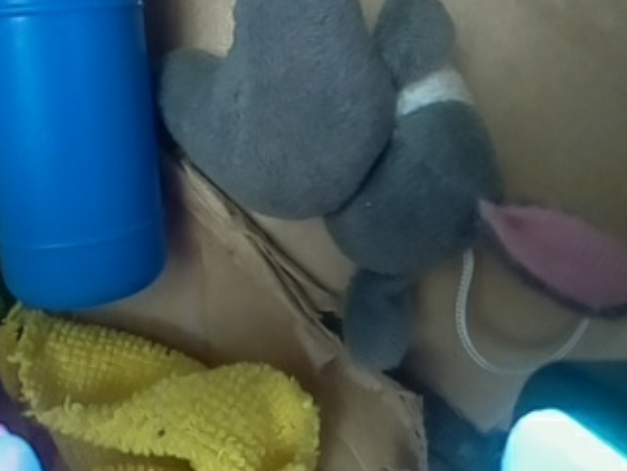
* **more distant: the spot at pixel (x=368, y=104) or the spot at pixel (x=352, y=350):** spot at pixel (x=352, y=350)
* **nearer the camera, the spot at pixel (x=139, y=335) or the spot at pixel (x=235, y=420):** spot at pixel (x=235, y=420)
* **camera-to-spot at pixel (x=212, y=72) distance (cm):** 11.8
